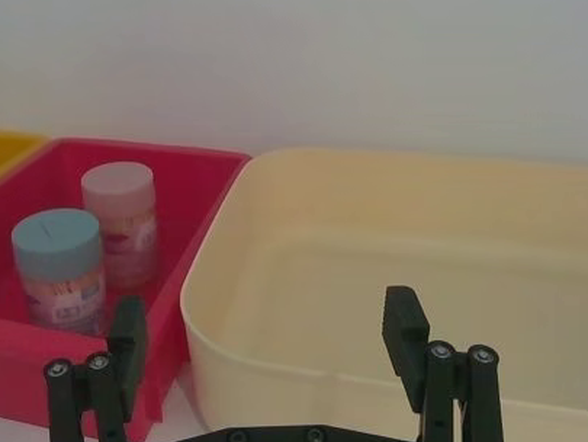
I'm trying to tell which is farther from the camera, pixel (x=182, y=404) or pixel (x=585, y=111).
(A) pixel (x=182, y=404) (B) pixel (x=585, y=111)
(B)

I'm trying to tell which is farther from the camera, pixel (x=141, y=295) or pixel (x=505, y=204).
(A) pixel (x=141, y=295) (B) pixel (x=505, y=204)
(B)

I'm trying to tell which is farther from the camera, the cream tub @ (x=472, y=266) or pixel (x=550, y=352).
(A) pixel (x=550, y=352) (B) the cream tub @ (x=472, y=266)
(B)

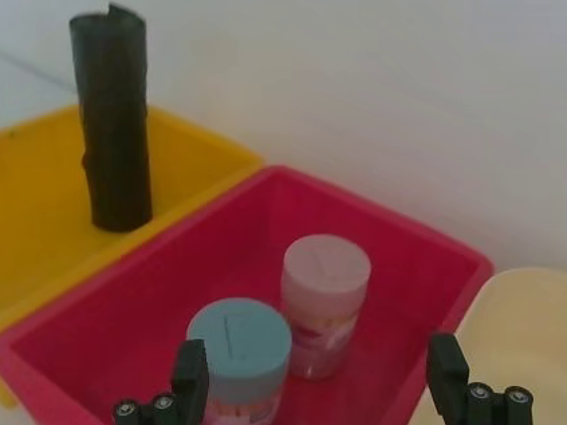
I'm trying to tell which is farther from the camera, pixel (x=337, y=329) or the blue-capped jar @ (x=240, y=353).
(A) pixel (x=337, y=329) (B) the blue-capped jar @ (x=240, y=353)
(A)

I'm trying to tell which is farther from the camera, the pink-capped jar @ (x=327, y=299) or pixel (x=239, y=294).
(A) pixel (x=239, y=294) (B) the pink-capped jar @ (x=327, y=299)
(A)

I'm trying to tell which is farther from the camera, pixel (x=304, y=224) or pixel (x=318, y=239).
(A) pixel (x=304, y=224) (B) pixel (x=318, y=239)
(A)

